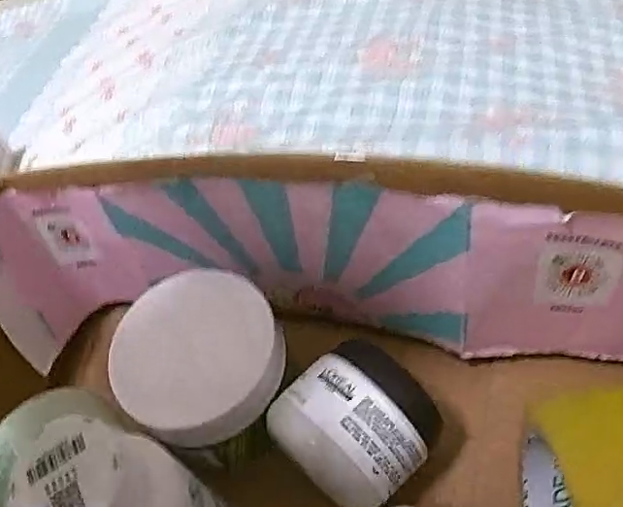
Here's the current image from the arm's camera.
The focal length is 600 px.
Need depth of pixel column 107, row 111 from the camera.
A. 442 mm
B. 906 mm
A.
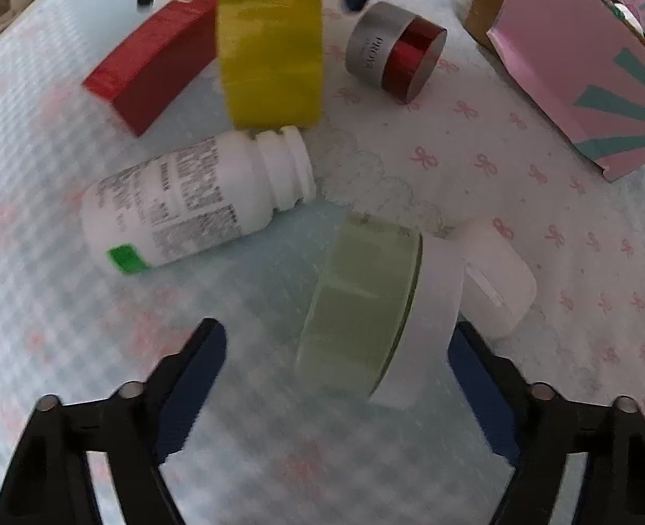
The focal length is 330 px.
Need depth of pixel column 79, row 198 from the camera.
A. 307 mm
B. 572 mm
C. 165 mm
C.
